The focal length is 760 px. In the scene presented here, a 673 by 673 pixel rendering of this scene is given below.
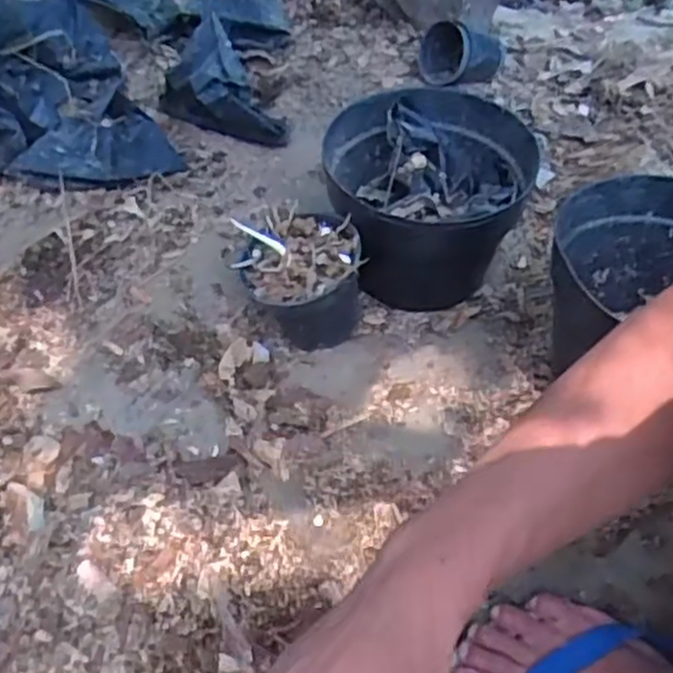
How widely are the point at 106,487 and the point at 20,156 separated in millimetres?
516

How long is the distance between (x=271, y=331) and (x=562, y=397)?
1.365ft

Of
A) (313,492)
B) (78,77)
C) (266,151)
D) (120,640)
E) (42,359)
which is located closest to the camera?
(120,640)

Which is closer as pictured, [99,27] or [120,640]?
[120,640]

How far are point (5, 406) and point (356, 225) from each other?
37.0 centimetres

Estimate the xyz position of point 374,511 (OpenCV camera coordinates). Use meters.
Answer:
(0.032, 0.148, 0.664)

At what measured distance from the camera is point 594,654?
0.552 meters

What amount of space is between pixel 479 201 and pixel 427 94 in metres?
0.166

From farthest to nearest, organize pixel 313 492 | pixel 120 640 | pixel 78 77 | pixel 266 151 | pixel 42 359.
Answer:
1. pixel 78 77
2. pixel 266 151
3. pixel 42 359
4. pixel 313 492
5. pixel 120 640

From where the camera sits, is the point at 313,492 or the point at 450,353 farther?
the point at 450,353

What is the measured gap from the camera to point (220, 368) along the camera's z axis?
74.8 cm

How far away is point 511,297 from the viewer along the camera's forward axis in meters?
0.845

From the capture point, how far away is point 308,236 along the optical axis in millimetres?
759

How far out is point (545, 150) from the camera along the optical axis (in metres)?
1.040

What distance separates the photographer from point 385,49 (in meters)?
1.246

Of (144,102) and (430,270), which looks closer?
(430,270)

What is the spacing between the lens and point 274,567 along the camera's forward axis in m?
0.617

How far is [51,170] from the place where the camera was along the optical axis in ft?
3.067

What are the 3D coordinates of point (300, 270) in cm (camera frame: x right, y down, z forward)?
(-3.5, -6.4, 72.9)

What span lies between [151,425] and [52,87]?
632mm

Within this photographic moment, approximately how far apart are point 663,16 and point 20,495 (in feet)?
4.278

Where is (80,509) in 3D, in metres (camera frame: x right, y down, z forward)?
(-0.217, 0.145, 0.647)

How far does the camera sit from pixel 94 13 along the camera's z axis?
1.207 metres
